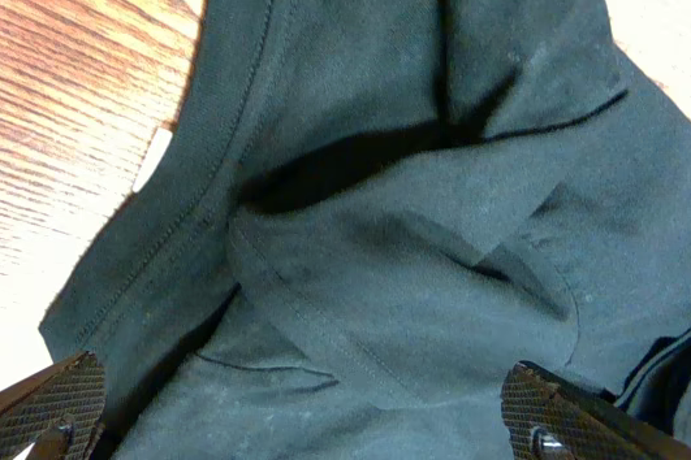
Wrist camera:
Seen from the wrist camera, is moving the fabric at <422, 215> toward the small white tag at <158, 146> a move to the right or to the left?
left

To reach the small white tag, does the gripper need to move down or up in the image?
up

